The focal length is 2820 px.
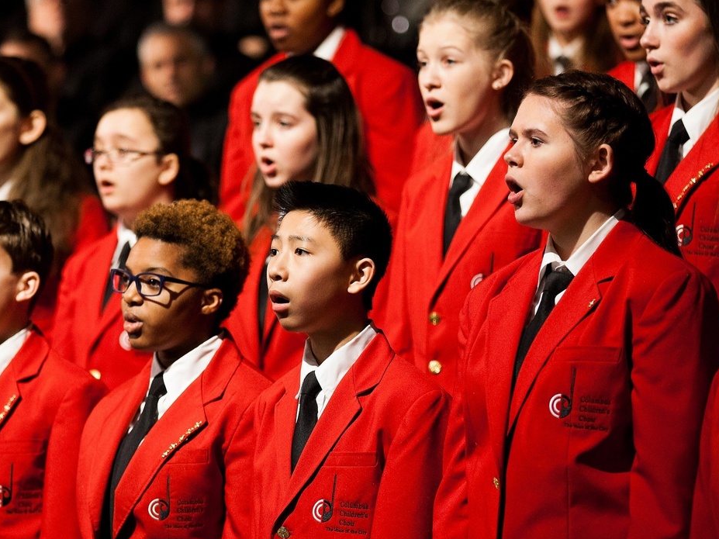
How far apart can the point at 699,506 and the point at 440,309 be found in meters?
1.80

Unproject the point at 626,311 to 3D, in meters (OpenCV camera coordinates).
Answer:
(0.46, 0.07, 4.90)

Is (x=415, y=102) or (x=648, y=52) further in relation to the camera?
(x=415, y=102)

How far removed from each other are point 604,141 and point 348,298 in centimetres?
77

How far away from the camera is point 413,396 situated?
537 centimetres

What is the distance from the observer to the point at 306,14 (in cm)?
939

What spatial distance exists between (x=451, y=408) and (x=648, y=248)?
0.59 metres

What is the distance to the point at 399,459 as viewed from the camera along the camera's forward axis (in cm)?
527

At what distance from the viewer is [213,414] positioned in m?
5.93

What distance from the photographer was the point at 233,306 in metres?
6.40

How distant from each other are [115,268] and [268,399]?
68 centimetres

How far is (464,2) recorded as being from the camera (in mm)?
7006

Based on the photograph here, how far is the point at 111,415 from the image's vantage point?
6.21 m

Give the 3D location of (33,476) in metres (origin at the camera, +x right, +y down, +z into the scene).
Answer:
(-0.74, 0.47, 6.39)

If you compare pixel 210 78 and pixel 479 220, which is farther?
pixel 210 78

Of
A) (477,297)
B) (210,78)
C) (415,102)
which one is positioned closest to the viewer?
(477,297)

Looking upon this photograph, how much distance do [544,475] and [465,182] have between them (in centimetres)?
194

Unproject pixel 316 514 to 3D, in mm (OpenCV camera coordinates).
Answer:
(-83, 467, 5378)

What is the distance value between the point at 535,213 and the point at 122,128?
9.78ft

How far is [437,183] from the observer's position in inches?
271

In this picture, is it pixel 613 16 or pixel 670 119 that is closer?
pixel 670 119

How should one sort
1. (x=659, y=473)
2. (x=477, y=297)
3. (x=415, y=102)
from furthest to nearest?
1. (x=415, y=102)
2. (x=477, y=297)
3. (x=659, y=473)

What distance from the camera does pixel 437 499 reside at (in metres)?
5.27
